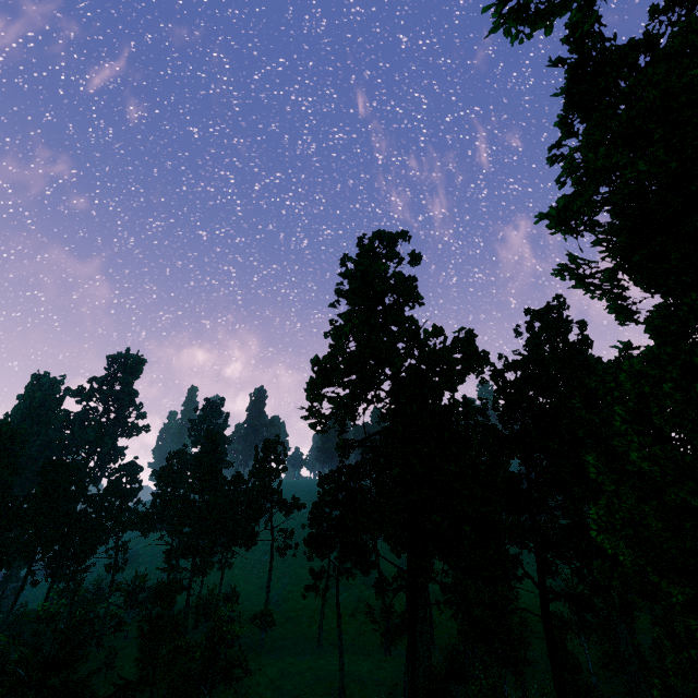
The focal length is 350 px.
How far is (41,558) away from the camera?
57.4m

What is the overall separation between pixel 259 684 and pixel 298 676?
14.9 ft

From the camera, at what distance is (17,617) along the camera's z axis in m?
60.2

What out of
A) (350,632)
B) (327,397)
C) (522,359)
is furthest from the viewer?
(350,632)

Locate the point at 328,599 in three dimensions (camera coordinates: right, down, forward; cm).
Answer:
(-378, 4684, 6531)

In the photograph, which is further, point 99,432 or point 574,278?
point 99,432

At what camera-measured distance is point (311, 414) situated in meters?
35.0

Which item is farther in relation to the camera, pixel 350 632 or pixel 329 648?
pixel 350 632

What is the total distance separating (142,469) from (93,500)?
9.07 m

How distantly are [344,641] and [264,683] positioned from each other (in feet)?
53.0

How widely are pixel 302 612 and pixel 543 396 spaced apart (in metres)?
59.5

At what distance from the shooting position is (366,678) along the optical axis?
133ft

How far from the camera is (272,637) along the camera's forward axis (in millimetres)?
53594

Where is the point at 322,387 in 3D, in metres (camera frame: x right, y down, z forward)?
(-2.59, 3.76, 33.88)

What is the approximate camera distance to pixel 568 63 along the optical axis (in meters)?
16.4

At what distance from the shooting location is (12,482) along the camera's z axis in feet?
216

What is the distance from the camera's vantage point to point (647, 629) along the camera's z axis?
2189 inches

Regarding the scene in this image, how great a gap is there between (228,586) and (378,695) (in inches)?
1889

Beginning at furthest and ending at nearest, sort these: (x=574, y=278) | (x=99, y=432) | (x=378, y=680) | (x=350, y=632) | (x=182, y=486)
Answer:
1. (x=99, y=432)
2. (x=182, y=486)
3. (x=350, y=632)
4. (x=378, y=680)
5. (x=574, y=278)

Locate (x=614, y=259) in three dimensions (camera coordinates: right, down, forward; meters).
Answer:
(9.30, -3.15, 12.22)

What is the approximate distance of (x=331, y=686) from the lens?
1540 inches

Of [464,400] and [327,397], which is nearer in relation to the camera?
[327,397]

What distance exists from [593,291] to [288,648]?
61.5 meters
